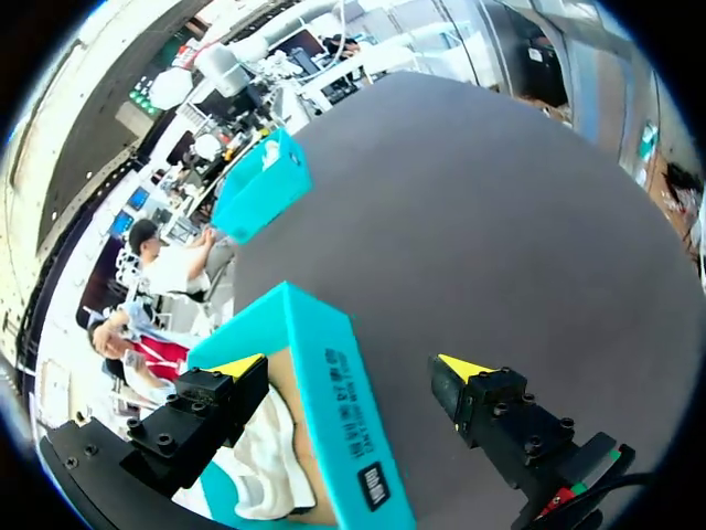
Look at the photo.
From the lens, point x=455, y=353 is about 27 centimeters away.
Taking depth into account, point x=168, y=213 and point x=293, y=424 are 407 centimeters apart.
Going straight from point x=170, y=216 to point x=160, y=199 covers 197 centimeters.
